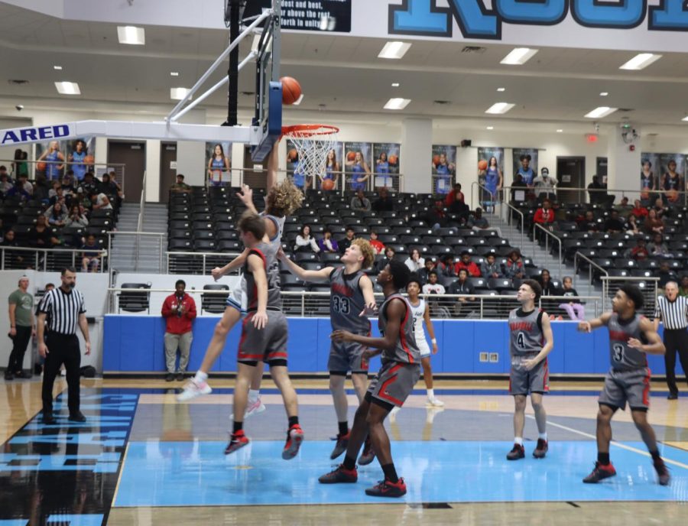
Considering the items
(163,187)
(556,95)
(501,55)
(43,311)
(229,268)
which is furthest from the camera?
(163,187)

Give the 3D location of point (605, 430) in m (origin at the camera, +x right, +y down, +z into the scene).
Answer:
(2.36, 1.51, 7.56)

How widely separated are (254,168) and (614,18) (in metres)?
14.4

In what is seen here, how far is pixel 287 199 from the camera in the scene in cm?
752

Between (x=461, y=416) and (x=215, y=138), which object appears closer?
(x=215, y=138)

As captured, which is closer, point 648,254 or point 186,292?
point 186,292

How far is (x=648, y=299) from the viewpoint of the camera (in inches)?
732

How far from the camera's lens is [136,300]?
666 inches

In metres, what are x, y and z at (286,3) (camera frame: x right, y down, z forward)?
(-1.22, -5.51, 17.77)

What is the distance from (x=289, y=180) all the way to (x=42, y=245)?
11886 mm

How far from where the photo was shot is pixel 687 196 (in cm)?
3338

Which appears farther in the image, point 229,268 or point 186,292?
point 186,292

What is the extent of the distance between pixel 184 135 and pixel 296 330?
9073 mm

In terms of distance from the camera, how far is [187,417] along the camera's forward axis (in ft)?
36.2

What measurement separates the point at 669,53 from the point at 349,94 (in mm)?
9806

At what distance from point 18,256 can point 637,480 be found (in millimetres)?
14013

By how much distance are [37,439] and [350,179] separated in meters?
23.4

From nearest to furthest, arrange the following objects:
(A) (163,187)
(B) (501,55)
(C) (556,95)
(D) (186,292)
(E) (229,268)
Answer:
(E) (229,268)
(D) (186,292)
(B) (501,55)
(C) (556,95)
(A) (163,187)

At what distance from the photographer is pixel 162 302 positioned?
17.2 meters

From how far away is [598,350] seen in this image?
18.1m

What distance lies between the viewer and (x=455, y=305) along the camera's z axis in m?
17.7

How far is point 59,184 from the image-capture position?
22797 millimetres

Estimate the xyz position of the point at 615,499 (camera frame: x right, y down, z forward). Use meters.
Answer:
(2.21, 1.92, 6.80)
